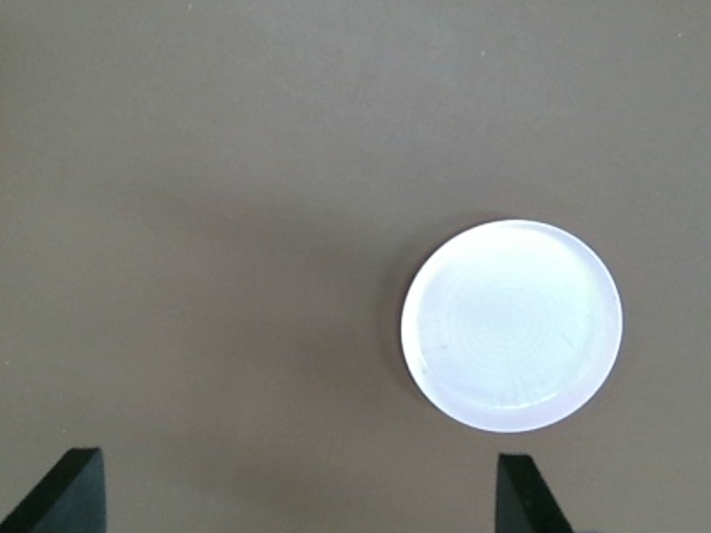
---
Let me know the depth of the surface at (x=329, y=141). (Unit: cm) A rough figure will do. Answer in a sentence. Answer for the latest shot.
It's 55 centimetres away.

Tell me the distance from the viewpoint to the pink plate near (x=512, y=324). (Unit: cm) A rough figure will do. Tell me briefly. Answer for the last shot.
57 centimetres.

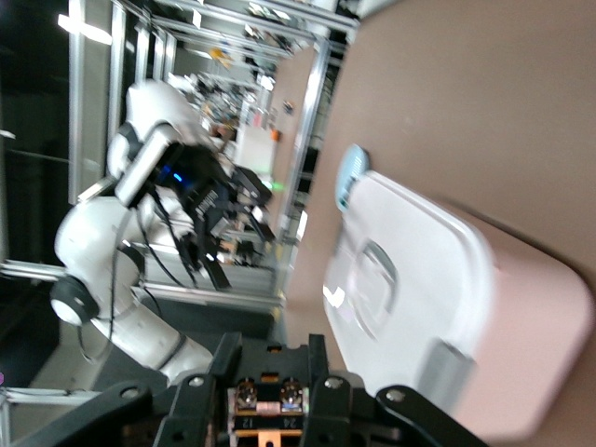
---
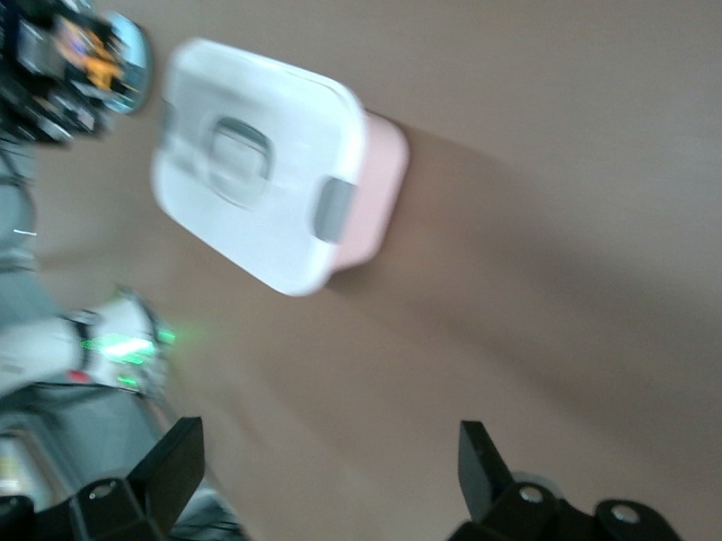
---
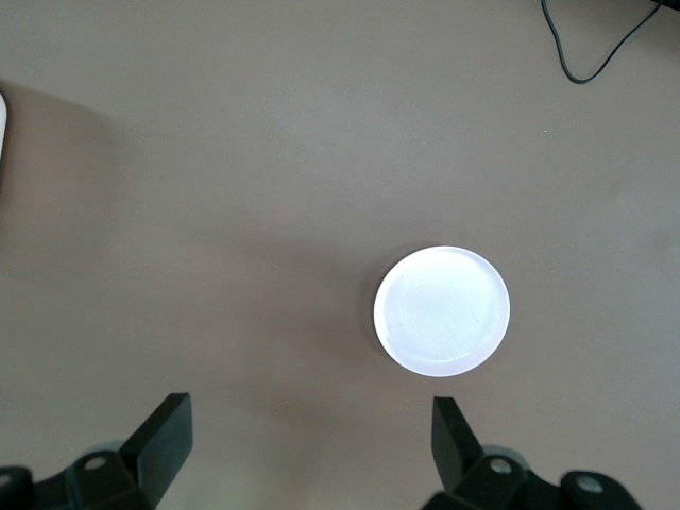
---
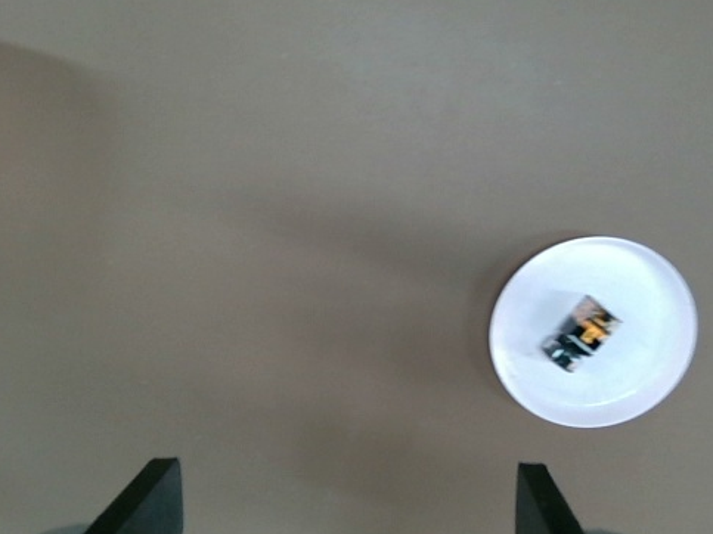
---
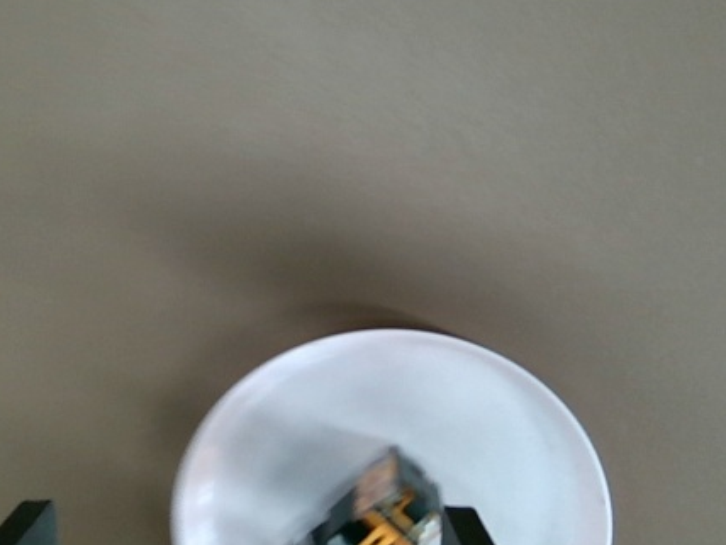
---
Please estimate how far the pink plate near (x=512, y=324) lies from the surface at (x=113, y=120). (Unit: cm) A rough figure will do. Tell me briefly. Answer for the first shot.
approx 38 centimetres

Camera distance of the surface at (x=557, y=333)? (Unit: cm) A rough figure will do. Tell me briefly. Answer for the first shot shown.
Somewhere near 58 centimetres.

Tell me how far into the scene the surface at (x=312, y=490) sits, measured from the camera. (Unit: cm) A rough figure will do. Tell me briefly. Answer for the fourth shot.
About 63 centimetres from the camera.

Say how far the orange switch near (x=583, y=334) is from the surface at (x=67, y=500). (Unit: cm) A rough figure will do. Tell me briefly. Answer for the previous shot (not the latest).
approx 57 centimetres

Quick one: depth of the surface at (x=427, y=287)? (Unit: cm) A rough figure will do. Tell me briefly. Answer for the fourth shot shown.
Close to 56 centimetres.

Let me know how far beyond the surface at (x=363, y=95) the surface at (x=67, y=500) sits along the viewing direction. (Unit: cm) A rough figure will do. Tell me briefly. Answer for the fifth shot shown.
Approximately 13 centimetres.

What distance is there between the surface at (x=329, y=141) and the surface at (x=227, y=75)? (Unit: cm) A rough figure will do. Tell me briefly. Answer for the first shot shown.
roughly 10 centimetres

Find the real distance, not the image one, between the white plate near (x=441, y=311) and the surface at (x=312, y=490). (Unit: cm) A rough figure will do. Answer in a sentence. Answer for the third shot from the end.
I get 34 centimetres.

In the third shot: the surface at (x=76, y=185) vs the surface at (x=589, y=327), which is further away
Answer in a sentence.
It would be the surface at (x=76, y=185).

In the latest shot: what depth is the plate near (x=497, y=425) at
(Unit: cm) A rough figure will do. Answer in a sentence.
I'd estimate 28 centimetres.

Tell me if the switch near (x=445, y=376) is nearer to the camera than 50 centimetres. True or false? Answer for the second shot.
True

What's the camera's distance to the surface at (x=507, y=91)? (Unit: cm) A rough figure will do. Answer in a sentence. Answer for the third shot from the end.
It's roughly 53 centimetres from the lens.

